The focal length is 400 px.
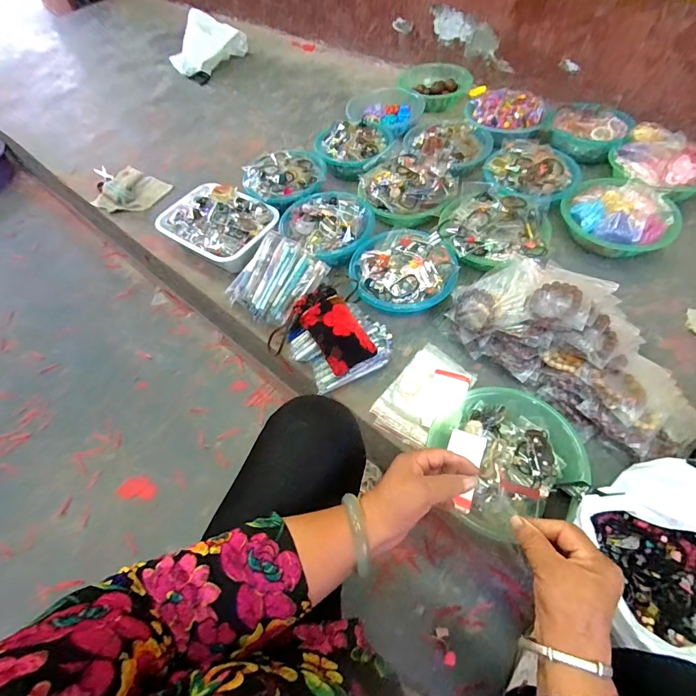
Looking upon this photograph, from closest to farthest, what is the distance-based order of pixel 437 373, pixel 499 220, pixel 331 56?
pixel 437 373 → pixel 499 220 → pixel 331 56

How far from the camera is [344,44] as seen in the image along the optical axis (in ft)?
5.24

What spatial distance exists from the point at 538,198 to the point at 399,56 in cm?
99.2

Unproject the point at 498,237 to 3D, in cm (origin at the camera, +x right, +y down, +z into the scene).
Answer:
(33.0, -24.2, 87.0)

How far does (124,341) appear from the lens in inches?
43.47

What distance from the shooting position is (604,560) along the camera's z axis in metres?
0.33

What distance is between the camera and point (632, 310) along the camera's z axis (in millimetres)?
825

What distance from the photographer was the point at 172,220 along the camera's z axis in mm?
993

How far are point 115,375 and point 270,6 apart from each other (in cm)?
178.1

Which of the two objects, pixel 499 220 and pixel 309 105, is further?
pixel 309 105

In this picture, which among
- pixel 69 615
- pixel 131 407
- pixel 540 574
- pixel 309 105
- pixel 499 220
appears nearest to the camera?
pixel 69 615

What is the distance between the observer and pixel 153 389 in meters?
1.03

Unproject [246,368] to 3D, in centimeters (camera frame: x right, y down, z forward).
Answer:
(-27.3, 5.5, 105.9)

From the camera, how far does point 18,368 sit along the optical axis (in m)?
1.11

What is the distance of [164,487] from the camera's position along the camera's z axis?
0.91 metres

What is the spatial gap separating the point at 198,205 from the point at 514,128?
89.3 cm

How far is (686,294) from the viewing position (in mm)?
846

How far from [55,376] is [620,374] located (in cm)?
135.0

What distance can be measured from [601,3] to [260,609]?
1491mm

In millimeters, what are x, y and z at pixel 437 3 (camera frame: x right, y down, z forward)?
(292, -1126, 1293)

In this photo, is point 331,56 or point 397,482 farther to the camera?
point 331,56

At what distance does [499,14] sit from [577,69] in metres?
0.30

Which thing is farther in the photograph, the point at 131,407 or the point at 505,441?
the point at 131,407
